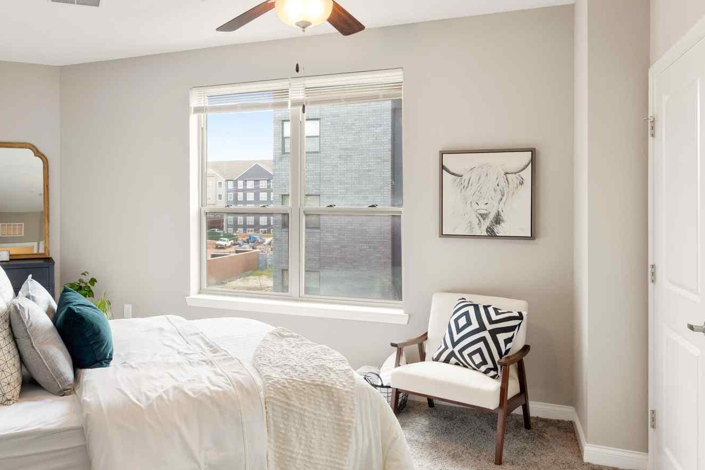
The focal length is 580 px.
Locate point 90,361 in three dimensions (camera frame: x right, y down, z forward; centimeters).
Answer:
(-113, 55, 237)

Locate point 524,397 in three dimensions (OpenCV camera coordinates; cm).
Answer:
(100, 97, 362)

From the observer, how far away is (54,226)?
4.82 metres

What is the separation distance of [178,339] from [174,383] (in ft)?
2.60

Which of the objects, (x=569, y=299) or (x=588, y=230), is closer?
(x=588, y=230)

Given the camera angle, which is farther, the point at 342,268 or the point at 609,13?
the point at 342,268

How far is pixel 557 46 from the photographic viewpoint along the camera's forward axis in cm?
402

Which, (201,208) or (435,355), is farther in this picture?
(201,208)

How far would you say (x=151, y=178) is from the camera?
4748 mm

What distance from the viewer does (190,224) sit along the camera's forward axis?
4680 mm

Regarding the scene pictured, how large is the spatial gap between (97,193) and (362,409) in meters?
3.45

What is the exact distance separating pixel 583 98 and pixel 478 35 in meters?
0.93

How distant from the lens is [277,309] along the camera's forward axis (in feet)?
14.8

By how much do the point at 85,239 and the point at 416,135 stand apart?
290 cm

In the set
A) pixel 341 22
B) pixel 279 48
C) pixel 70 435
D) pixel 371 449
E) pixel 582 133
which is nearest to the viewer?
pixel 70 435

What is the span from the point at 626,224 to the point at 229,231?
285cm

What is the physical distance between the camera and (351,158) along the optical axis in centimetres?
451

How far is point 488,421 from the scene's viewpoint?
389 cm

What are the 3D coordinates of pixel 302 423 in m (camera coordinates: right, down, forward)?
(-0.20, 0.75, 2.28)

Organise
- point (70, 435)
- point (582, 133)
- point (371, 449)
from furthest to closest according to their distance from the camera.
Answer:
point (582, 133) > point (371, 449) > point (70, 435)

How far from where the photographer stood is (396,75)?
4.32m

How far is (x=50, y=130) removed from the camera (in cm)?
480

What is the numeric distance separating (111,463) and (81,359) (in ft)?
2.19
